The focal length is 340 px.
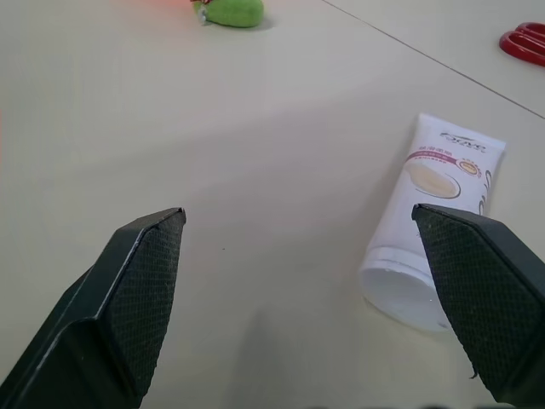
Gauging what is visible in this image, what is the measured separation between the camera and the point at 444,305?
85 millimetres

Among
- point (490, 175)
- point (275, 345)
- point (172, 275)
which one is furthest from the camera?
point (490, 175)

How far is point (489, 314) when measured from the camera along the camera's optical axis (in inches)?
2.65

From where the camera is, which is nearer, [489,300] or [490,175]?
[489,300]

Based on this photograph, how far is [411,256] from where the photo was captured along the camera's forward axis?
0.427 feet

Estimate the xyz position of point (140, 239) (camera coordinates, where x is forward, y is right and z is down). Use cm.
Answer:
(7.1, -2.7, 0.7)

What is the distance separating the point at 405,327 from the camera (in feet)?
0.472

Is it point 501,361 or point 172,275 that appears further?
point 172,275

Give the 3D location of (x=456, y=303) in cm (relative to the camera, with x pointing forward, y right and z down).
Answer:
(7.9, 4.4, 2.4)

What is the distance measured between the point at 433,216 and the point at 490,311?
31 millimetres

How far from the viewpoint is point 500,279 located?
6.5cm

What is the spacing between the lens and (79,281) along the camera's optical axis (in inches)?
2.45

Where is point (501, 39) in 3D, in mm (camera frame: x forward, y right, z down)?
(372, 259, -183)

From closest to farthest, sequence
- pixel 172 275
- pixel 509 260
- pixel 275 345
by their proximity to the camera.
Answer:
1. pixel 509 260
2. pixel 172 275
3. pixel 275 345

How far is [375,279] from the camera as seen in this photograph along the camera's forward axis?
0.442 ft

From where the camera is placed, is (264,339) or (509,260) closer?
(509,260)

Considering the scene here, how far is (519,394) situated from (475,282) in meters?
0.021

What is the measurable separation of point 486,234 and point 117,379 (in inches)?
3.14

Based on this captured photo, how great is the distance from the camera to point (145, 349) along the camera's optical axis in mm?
68

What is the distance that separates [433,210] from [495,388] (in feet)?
0.142

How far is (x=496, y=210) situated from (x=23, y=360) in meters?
0.230

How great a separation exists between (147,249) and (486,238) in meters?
0.072

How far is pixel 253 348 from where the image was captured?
0.126 metres
